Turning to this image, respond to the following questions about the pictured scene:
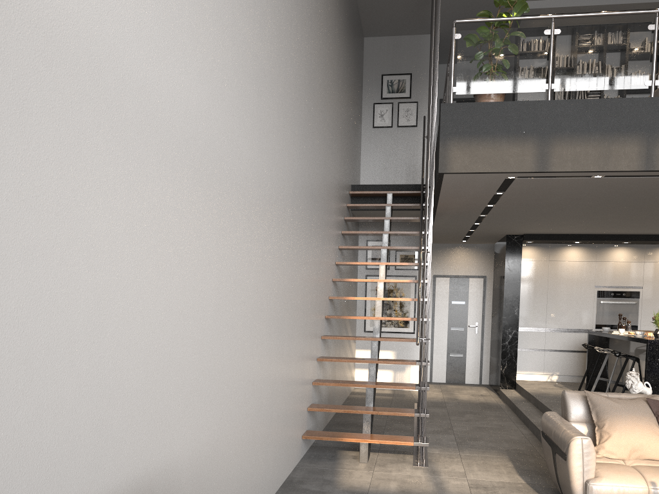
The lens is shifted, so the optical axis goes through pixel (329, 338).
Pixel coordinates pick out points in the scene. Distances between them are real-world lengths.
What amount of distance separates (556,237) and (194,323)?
303 inches

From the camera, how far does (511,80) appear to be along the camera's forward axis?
193 inches

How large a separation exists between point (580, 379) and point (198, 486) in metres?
8.24

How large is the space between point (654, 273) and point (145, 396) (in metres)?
9.26

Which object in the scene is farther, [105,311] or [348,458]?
[348,458]

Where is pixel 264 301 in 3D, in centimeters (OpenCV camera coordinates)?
(-44, -26, 386)

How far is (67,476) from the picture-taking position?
1712mm

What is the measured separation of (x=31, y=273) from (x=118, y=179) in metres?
0.57

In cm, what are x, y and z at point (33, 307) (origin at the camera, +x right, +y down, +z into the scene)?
(-81, -9, 153)

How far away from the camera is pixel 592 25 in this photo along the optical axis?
4.79 metres

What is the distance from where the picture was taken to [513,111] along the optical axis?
4850 mm

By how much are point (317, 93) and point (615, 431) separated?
4.04 m

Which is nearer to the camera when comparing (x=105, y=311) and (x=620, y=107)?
(x=105, y=311)

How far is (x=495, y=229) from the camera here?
8.59 m

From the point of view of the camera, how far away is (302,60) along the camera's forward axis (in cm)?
480

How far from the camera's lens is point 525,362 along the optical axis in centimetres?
953

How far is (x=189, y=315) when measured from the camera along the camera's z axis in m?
2.59

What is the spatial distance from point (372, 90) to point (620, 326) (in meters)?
5.49

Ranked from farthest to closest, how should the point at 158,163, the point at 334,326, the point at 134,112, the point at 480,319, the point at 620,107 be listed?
the point at 480,319, the point at 334,326, the point at 620,107, the point at 158,163, the point at 134,112

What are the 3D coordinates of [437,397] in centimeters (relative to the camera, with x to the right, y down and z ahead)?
(174, 94, 907)

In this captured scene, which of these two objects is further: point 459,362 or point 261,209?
point 459,362

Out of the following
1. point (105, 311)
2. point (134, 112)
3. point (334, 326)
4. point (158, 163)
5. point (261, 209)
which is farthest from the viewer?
point (334, 326)

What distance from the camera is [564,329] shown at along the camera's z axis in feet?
30.9
